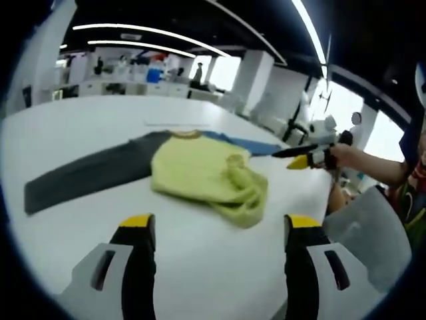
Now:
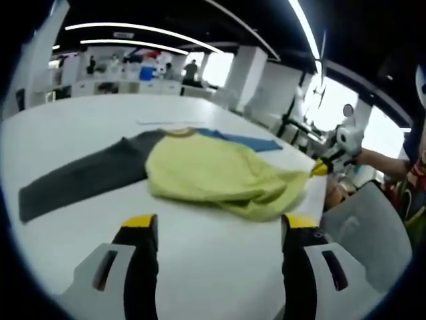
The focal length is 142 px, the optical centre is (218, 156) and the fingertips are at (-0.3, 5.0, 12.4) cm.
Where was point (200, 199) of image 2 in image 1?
[202, 198]
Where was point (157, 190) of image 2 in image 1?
[161, 187]
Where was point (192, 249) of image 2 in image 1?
[191, 245]
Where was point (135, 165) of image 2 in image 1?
[140, 163]
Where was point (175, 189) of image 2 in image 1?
[178, 188]
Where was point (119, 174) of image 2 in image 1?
[124, 171]
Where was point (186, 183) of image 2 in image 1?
[190, 182]
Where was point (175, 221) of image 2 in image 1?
[176, 219]
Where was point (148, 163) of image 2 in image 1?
[154, 162]
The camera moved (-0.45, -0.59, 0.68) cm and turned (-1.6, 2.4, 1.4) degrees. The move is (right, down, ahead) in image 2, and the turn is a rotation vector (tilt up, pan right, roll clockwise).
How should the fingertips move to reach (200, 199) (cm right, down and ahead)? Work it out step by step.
Match in image 1: (202, 198)
Lens distortion: small
Without the rotation = (202, 198) rotated by (1.6, -2.4, -1.4) degrees = (197, 194)
Disparity in y = 194 - 199 = -5 px, too small to triangulate
Estimated depth ~ 22.6 cm
Right of the camera ~ -2.9 cm
Down from the camera ~ 7.0 cm
From the fingertips = (right, down, depth) - fingertips = (-2.9, 7.0, 22.6) - (-0.3, 5.0, 12.4) = (-2.6, 2.0, 10.2) cm
Would the fingertips close on that exact spot? no
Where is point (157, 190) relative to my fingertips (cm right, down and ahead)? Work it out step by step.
Match in image 1: (161, 187)
Lens distortion: small
Without the rotation = (161, 187) rotated by (1.6, -2.4, -1.4) degrees = (155, 185)
Disparity in y = 185 - 190 = -5 px, too small to triangulate
Estimated depth ~ 21.4 cm
Right of the camera ~ -10.1 cm
Down from the camera ~ 5.5 cm
From the fingertips = (right, down, depth) - fingertips = (-10.1, 5.5, 21.4) - (-0.3, 5.0, 12.4) = (-9.8, 0.5, 9.0) cm
Would the fingertips close on that exact spot? no
